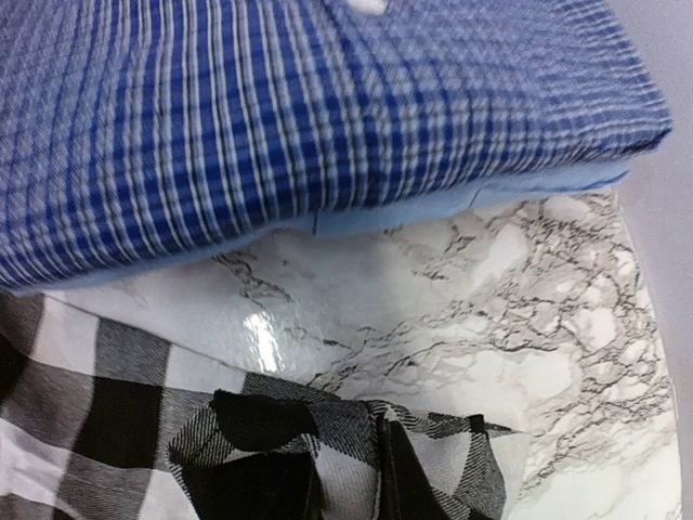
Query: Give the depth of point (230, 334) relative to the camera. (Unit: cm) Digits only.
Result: 15.3
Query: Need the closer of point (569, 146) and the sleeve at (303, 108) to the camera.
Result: sleeve at (303, 108)
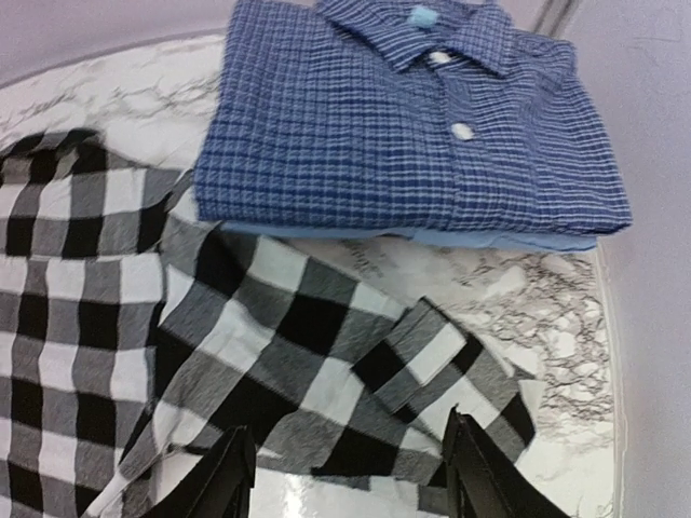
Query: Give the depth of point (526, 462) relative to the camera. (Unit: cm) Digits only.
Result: 22.6
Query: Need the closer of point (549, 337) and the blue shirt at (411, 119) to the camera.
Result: blue shirt at (411, 119)
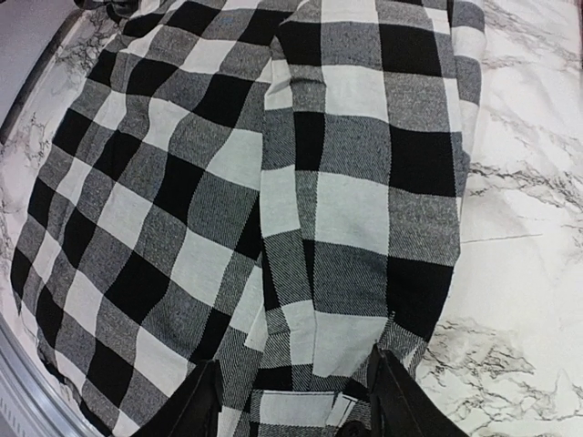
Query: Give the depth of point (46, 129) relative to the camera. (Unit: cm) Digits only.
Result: 28.4
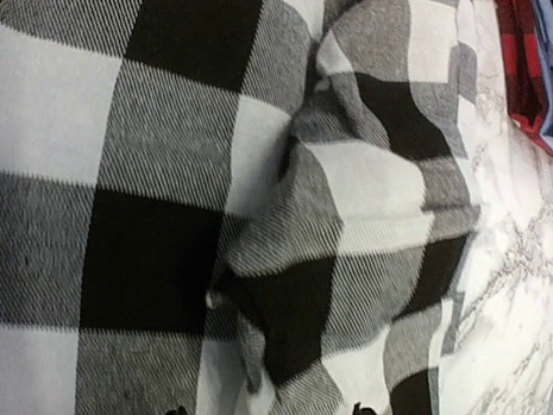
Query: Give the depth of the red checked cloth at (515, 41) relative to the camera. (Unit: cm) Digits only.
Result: 29.3
